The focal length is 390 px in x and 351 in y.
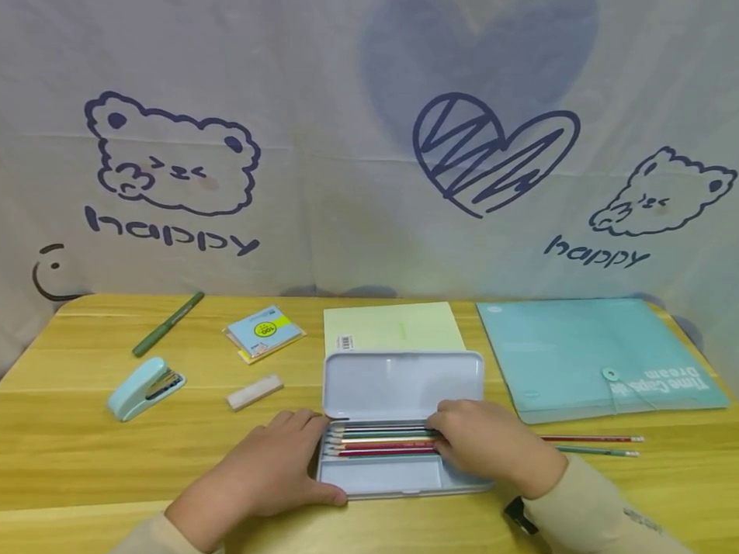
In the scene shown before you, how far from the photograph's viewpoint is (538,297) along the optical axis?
673 mm

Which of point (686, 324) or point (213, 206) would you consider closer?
point (213, 206)

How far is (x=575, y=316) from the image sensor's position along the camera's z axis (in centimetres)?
64.3

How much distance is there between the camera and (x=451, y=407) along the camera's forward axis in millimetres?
419

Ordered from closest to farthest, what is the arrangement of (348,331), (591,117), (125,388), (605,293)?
(591,117) < (125,388) < (348,331) < (605,293)

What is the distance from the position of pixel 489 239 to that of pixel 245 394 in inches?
15.69

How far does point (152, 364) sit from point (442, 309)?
16.18 inches

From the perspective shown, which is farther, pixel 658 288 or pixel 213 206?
pixel 658 288

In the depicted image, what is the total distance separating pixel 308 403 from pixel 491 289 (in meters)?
0.35

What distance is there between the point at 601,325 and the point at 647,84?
417 millimetres

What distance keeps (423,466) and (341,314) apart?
0.907 feet

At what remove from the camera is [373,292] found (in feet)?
2.16

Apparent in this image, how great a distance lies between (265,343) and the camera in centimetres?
57.5

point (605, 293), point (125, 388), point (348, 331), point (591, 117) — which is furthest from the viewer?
point (605, 293)

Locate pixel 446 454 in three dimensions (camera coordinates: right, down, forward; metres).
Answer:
(0.085, 0.217, 0.422)

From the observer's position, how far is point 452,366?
492 millimetres

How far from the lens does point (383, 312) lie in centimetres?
63.5

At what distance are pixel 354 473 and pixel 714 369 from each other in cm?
58.9

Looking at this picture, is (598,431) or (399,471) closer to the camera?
(399,471)

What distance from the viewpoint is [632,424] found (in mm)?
493

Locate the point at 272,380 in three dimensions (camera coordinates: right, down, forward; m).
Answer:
(-0.125, 0.149, 0.523)

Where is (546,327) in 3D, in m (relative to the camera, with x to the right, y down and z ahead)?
(0.292, 0.094, 0.618)

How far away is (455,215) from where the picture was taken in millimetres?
516
